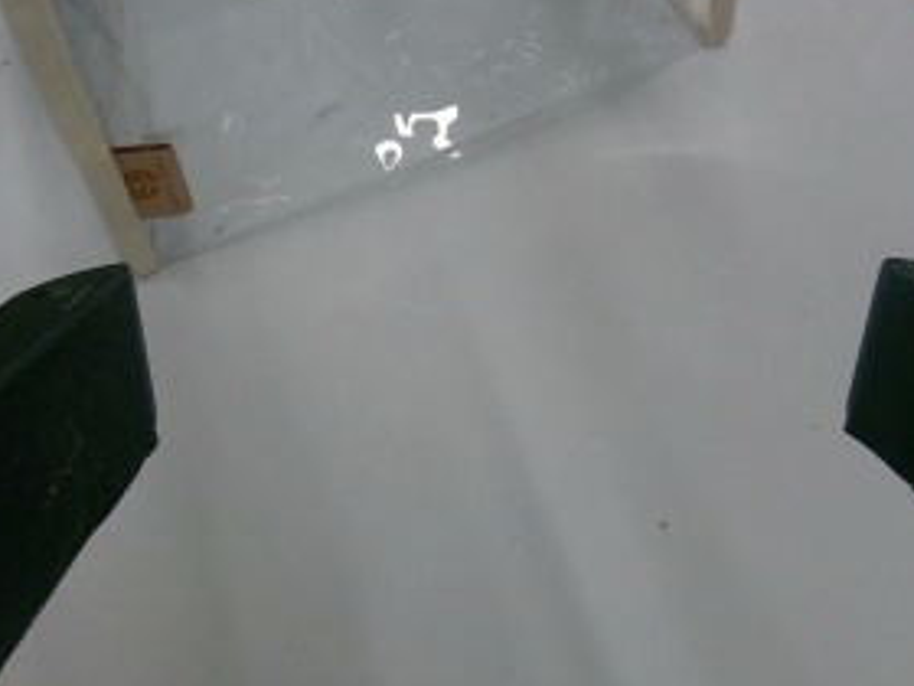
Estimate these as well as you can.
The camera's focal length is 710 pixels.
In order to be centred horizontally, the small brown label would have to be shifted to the right.
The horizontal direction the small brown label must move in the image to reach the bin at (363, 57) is right.
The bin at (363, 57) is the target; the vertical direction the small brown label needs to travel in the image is up.
